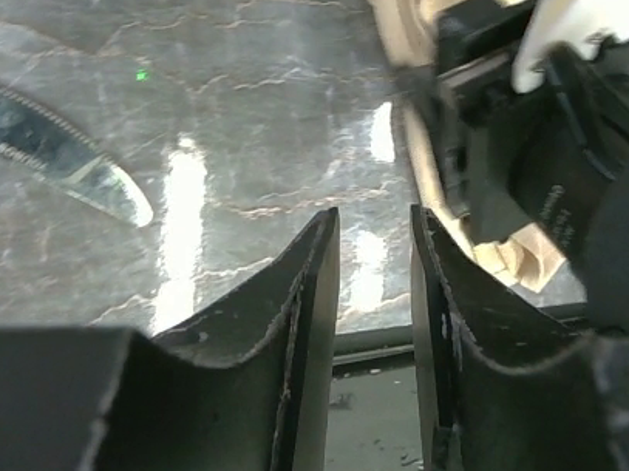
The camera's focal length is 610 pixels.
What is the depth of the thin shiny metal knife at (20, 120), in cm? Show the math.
Real span ≈ 2.2 cm
Endpoints: (5, 158), (29, 100)
Span in the image = √((29 - 5)² + (158 - 100)²) = 63 px
Depth = focal length · real span / span in the image = 610 · 2.2 / 63 = 21.3 cm
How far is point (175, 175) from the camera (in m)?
0.247
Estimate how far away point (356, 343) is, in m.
0.316
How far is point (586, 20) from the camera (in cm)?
16.8
